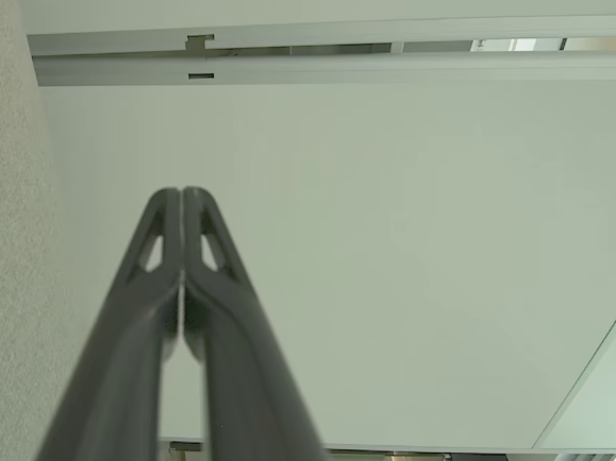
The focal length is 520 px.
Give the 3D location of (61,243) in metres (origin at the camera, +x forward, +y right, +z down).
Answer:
(0.421, -0.210, 0.014)

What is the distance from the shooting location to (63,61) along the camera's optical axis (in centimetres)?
62.0

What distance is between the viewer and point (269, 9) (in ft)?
2.048

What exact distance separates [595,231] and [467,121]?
0.306 metres

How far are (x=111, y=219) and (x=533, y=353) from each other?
0.804m

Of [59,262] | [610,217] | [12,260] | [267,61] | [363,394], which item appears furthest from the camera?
[363,394]

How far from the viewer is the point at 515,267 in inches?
37.57

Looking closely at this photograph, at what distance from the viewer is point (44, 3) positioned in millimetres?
564

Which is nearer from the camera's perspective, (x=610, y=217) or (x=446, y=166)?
(x=446, y=166)

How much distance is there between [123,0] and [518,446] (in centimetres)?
122.3

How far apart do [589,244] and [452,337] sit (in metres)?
0.266

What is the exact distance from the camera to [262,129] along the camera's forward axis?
729 millimetres

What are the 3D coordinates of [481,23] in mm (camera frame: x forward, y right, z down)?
(693, 211, -258)

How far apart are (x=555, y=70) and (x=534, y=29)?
6.8cm

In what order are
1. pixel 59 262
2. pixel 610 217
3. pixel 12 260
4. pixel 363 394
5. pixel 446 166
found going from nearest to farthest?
1. pixel 12 260
2. pixel 59 262
3. pixel 446 166
4. pixel 610 217
5. pixel 363 394

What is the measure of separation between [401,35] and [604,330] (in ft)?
2.292

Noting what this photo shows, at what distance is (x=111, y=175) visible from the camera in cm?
73.6

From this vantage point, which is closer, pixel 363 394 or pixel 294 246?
pixel 294 246

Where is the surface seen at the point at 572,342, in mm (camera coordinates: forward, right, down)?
(1094, 460, 196)

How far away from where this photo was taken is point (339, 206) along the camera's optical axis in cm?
82.8

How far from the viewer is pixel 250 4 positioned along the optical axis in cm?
61.6

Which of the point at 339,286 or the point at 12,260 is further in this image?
the point at 339,286

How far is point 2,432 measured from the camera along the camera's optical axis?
29.7 centimetres
